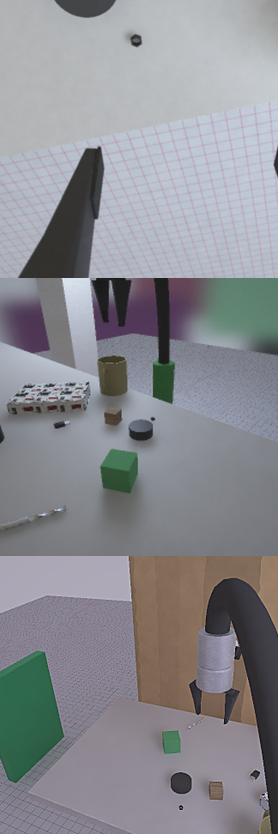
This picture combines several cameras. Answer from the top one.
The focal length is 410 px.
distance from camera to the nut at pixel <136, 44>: 14 inches
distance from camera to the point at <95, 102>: 16 inches
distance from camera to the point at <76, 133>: 18 inches
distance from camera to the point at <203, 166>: 68 inches
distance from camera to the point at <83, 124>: 17 inches
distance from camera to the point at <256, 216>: 77 inches
